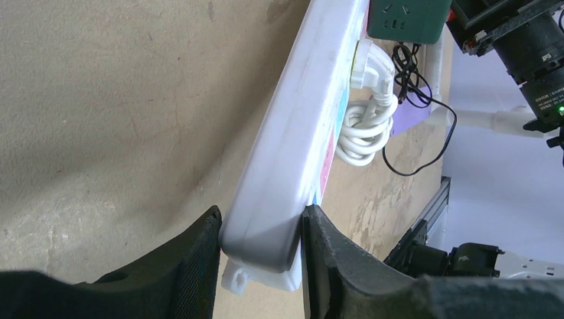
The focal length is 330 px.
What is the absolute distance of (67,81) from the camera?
150mm

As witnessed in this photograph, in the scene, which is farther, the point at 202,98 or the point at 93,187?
the point at 202,98

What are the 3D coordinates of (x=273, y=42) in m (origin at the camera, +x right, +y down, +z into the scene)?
(-0.007, -0.090, 0.251)

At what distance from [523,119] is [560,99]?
145 millimetres

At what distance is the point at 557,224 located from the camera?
694mm

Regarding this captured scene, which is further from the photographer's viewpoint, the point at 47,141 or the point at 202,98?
the point at 202,98

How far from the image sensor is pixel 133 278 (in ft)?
0.237

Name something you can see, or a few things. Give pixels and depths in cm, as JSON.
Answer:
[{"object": "long white plastic power strip", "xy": [303, 137], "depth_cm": 14.8}, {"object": "white plug", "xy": [371, 56], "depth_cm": 21.6}, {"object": "dark green plug block", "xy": [412, 3], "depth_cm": 24.1}]

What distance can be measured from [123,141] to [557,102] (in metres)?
0.403

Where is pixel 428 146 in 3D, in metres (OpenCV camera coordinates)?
(0.289, -0.026, 0.645)

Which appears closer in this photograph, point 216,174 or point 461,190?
point 216,174

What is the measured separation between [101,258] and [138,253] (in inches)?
0.84

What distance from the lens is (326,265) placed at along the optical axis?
0.087 m

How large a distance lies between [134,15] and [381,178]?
1.279ft

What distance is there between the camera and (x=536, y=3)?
31.2cm

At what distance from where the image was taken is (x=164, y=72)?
186mm

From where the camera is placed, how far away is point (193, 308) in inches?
3.91

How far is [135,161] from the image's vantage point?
18.1 cm
